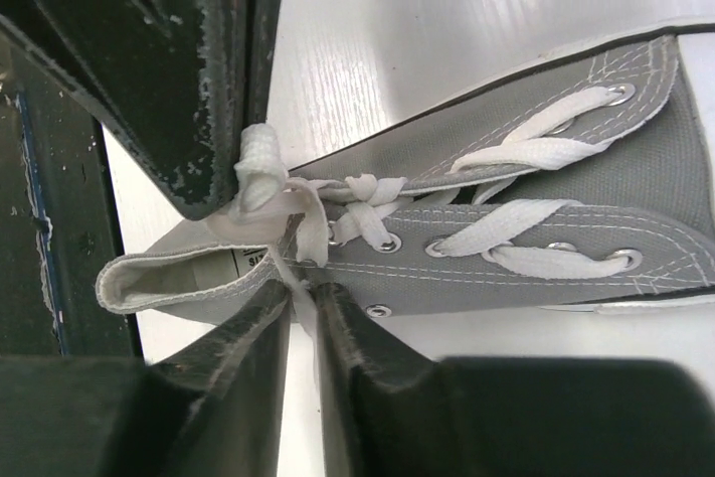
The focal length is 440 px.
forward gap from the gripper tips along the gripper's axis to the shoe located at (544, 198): 1 cm
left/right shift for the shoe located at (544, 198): Right by 7 cm
